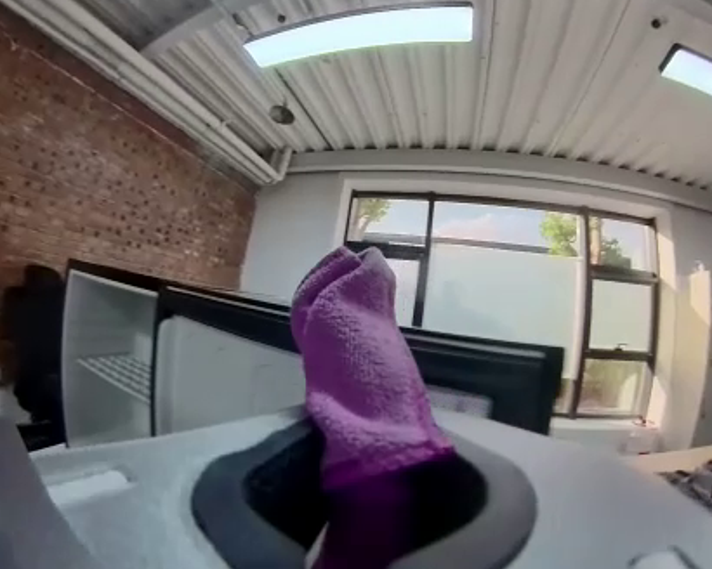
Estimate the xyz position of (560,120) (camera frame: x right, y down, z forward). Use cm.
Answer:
(160.0, -128.6, 152.7)

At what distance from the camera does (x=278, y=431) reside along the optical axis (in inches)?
3.12

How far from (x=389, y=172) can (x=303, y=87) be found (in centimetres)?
118.5

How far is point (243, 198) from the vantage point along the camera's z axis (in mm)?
2798

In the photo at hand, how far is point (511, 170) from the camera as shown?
209.6 cm

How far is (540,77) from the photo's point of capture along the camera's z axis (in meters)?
1.216

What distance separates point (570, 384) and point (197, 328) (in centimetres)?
314.2

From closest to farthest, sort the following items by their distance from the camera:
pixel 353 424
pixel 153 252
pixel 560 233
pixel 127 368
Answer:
pixel 353 424
pixel 127 368
pixel 153 252
pixel 560 233

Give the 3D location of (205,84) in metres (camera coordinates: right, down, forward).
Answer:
(-1.293, -1.690, 1.728)

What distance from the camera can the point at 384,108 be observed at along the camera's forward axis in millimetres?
1903

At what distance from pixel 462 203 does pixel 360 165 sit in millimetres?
1148

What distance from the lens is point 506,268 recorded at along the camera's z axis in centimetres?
240.2

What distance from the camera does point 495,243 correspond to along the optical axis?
96.32 inches

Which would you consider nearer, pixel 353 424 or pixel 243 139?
pixel 353 424

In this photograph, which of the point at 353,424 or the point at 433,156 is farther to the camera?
the point at 433,156

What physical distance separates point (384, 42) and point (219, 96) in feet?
5.608

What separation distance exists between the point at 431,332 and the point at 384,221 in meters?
2.764

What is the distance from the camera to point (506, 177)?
2.210 meters

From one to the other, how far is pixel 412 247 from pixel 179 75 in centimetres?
268.2

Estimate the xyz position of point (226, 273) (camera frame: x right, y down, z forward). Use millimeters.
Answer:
(-1422, -118, 2730)

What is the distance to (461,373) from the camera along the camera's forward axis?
5.55 inches

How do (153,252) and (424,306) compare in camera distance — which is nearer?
(153,252)

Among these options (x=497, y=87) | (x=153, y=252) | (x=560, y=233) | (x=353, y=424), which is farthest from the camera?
(x=560, y=233)
